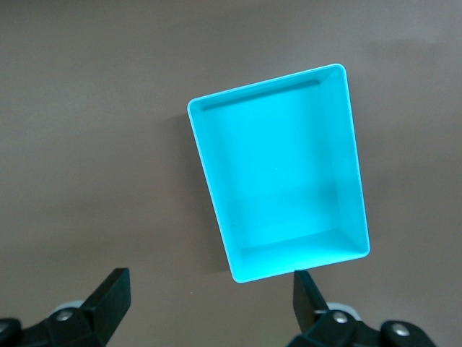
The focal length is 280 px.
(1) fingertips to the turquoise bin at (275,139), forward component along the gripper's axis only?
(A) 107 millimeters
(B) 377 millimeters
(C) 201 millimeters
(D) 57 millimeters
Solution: (B) 377 millimeters
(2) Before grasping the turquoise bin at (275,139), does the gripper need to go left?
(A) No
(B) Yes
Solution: (A) No
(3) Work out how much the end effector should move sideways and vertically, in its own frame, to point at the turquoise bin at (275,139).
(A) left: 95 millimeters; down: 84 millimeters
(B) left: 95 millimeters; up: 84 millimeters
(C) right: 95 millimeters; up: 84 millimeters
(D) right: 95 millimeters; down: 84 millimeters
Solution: (C) right: 95 millimeters; up: 84 millimeters
